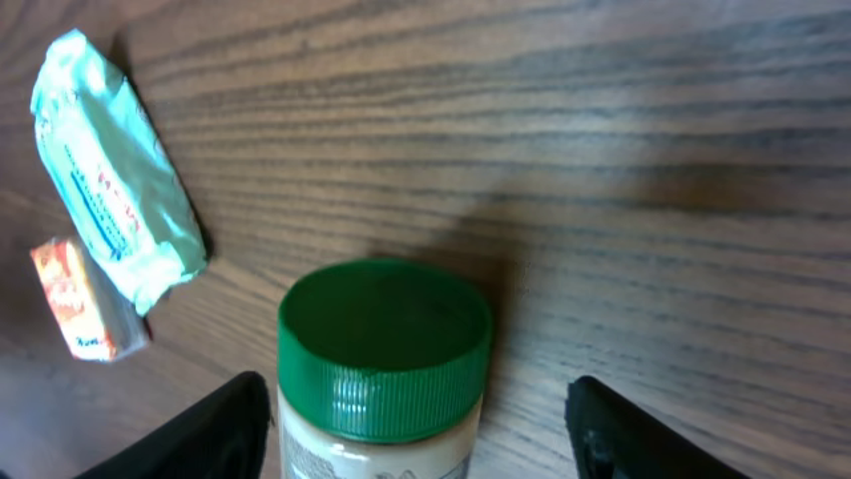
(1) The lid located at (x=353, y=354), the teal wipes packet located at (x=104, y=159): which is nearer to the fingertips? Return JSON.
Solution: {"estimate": "lid"}
